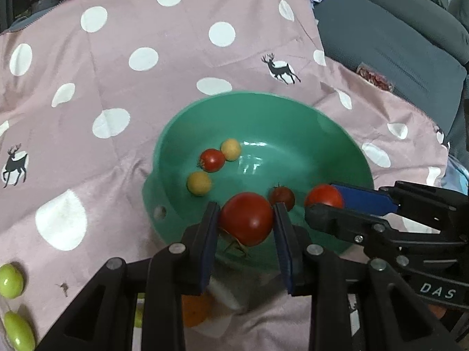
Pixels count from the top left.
Query: Seen from the camera, does reaching the small red tomato at pixel (213, 159) from its right put the hand between the red packet at pixel (374, 76) and the small red tomato at pixel (213, 159)?
Result: yes
Query: If a robot misplaced the red packet at pixel (374, 76) onto the large red tomato at pixel (246, 220)'s location, which direction in the image fixes it, right or left?
Result: right
Query: If a function returns true when its first argument is farther from the camera, does `check(the small red tomato at pixel (213, 159), the large red tomato at pixel (246, 220))` return true?
Result: yes
Query: Hooking the green bowl at pixel (317, 123) and towing it rightward across the picture would take it which way, away from the centre or toward the centre?
Result: away from the centre
